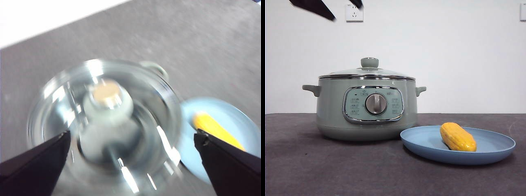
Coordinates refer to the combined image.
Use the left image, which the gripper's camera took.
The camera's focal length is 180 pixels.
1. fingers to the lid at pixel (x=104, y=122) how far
14.9 cm.
